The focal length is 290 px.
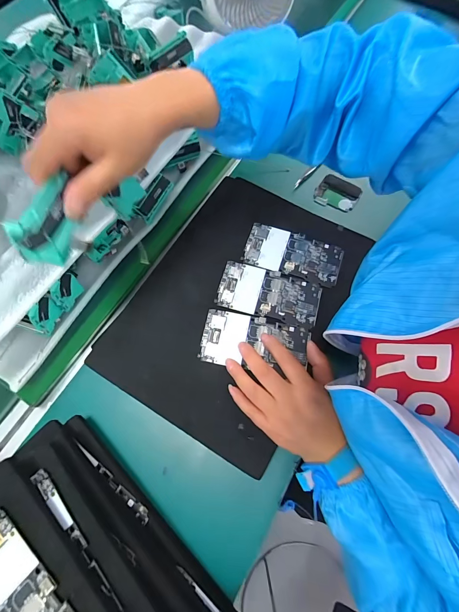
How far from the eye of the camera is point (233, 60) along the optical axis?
0.795 ft

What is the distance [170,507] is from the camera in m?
0.33

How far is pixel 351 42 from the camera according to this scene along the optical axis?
0.871 ft

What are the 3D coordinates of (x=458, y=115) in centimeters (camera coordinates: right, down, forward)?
(17.2, -14.4, 21.8)

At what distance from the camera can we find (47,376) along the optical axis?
0.38 meters

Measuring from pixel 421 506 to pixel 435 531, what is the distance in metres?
0.01

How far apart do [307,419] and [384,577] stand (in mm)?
144

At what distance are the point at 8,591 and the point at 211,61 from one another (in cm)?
43.9

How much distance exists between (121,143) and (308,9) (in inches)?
38.70

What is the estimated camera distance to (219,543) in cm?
31.8

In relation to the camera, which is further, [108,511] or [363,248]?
[363,248]

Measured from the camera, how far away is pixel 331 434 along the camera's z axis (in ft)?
0.99

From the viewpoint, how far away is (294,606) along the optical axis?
2.820 ft

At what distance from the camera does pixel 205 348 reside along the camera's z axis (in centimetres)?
35.5

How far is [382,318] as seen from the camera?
0.26 meters

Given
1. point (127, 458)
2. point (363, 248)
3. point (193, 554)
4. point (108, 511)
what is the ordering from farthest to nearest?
point (363, 248) → point (127, 458) → point (193, 554) → point (108, 511)

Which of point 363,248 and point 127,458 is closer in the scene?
point 127,458

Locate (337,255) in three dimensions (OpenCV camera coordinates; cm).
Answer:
(14.9, -7.0, 40.0)

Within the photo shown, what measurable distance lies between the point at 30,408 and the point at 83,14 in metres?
0.64

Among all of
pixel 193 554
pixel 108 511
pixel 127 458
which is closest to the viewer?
pixel 108 511

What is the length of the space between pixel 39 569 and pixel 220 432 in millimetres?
180

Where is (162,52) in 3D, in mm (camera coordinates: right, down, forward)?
(-90, -342, 391)

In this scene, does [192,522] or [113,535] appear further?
[192,522]
